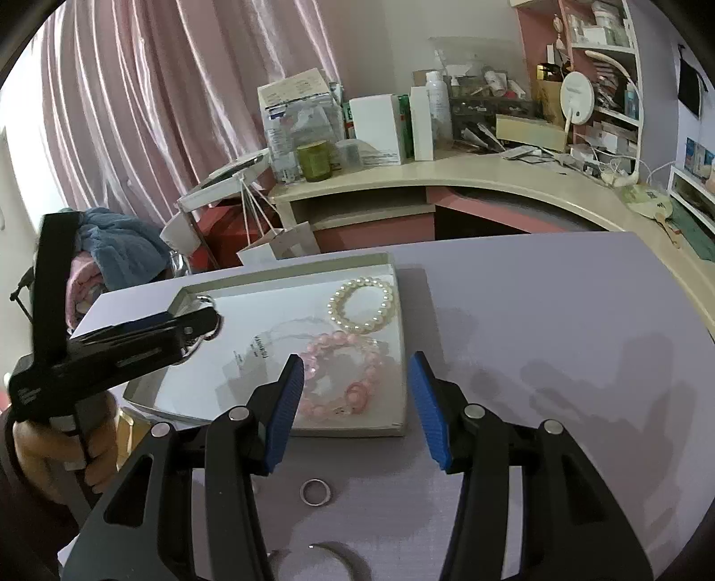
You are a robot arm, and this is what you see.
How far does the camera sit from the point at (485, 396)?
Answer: 18.2 centimeters
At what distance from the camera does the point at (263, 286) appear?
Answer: 32.9 centimeters
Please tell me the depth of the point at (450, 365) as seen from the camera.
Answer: 21.0 centimeters
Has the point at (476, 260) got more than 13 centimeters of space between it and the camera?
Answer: yep
